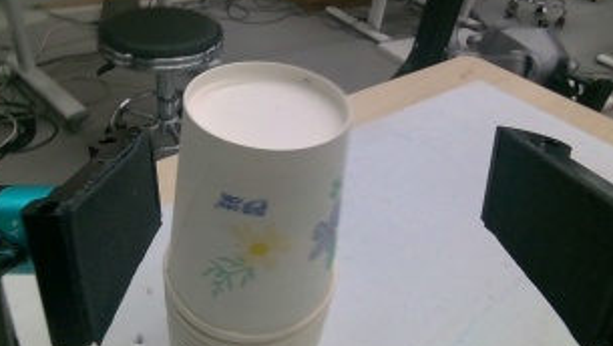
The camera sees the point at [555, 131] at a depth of 0.51m.
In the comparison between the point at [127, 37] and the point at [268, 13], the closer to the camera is the point at [127, 37].
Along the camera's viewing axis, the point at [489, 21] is 2.76m out.
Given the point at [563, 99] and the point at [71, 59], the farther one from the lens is the point at [71, 59].
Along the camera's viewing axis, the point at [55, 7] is 2.08m out.
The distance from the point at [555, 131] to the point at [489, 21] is 2.57m.
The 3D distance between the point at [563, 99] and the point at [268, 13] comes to 2.04m.
